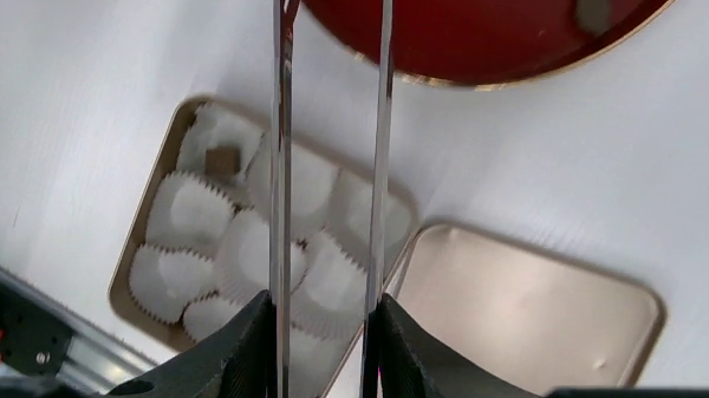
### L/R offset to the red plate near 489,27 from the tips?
Roughly 10.8 cm right.

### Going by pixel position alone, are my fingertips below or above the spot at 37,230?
The fingertips appear below the spot at 37,230 in the photo.

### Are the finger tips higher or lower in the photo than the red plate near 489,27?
In the photo, the finger tips appear lower than the red plate near 489,27.

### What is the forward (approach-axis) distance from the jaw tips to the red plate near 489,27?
About 23.0 cm along the axis.

